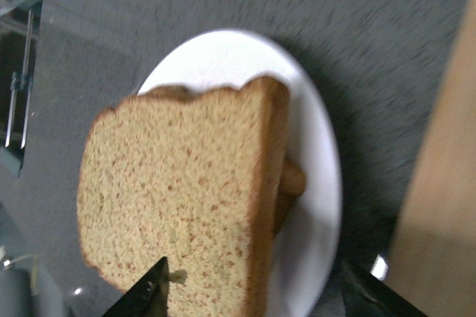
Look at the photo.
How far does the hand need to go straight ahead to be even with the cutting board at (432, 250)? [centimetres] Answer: Approx. 1.8 cm.
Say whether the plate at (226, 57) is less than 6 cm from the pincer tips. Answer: No.
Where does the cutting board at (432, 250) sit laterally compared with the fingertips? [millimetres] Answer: Right 73 mm.
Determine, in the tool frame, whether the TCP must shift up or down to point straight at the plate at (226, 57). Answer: Up.
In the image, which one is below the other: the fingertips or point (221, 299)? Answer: Point (221, 299).
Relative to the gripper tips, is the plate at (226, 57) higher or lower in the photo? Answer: Higher.
